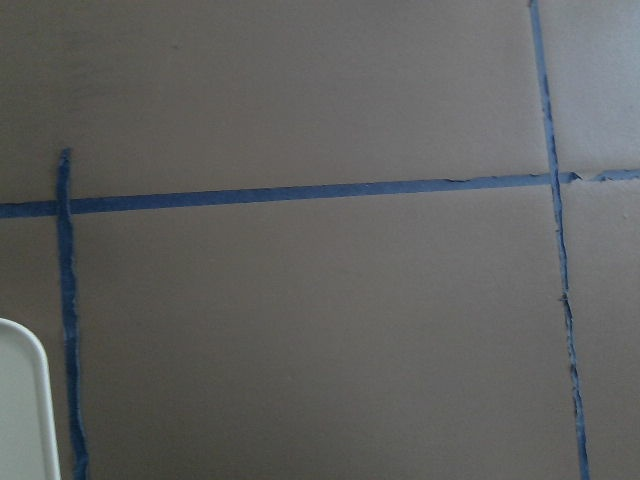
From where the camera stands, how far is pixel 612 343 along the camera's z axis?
1.420 feet

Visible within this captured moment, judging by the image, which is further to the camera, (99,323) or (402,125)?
(402,125)

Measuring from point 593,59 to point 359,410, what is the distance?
1.301 feet

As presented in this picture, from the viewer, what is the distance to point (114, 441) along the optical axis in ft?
1.001

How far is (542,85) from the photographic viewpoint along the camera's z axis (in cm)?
42.8

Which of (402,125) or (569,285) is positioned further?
(569,285)

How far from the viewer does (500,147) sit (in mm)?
410

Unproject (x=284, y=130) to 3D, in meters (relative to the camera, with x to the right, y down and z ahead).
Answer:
(-0.027, -0.085, 0.353)

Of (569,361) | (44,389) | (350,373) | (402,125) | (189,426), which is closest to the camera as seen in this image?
(44,389)

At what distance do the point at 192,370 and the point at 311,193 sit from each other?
15.4cm

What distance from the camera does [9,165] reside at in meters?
0.298

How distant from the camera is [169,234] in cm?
32.4

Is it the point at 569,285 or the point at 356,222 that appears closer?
the point at 356,222

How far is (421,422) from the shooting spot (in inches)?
14.59

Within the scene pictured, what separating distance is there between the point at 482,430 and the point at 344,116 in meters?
0.281

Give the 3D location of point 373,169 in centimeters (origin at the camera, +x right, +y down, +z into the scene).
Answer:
(4.2, -5.9, 37.3)

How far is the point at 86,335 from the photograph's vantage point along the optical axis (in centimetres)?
30.5

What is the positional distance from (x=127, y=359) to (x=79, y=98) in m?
0.179

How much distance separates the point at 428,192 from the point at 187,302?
0.210 meters

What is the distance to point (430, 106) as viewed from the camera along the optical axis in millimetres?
392

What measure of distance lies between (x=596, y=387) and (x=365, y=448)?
0.230 m

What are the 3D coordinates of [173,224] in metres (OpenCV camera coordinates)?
(-0.103, -0.013, 0.325)

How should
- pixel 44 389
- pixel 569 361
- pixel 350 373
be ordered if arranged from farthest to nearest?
pixel 569 361
pixel 350 373
pixel 44 389
